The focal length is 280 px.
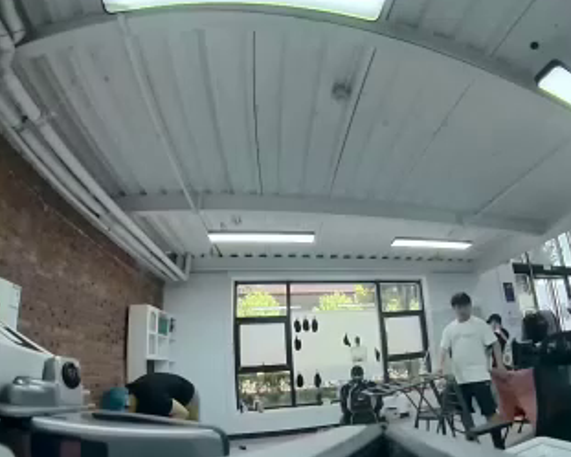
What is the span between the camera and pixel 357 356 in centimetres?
420.2

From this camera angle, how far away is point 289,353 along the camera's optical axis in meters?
4.29

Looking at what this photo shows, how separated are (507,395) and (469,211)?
228.8 centimetres

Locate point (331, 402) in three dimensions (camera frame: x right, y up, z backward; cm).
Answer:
(58.0, -278.7, -390.1)

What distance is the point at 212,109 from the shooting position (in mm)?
2112

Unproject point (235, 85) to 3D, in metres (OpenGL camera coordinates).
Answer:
(-0.365, 0.947, -1.912)

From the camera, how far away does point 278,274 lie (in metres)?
4.73

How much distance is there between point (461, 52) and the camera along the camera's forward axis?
51.85 inches

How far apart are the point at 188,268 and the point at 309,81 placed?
353.8 centimetres

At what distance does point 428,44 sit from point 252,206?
218.2cm

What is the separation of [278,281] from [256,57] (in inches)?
142.56

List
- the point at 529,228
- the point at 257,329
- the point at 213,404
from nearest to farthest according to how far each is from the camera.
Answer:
the point at 529,228
the point at 213,404
the point at 257,329

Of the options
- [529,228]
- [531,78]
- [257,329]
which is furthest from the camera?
[257,329]

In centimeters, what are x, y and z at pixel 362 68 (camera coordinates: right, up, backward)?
(41.7, 103.6, -168.5)

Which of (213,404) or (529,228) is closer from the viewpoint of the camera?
(529,228)

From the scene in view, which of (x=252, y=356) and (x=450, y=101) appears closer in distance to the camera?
(x=450, y=101)

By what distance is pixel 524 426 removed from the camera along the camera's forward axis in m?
1.70

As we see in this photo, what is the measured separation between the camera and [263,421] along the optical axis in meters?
3.73

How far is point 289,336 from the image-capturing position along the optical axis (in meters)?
4.41

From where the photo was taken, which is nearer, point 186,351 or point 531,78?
point 531,78

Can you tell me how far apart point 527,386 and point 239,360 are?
401.7cm

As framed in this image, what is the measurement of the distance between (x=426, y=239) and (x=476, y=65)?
2240 millimetres

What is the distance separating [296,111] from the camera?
2079mm
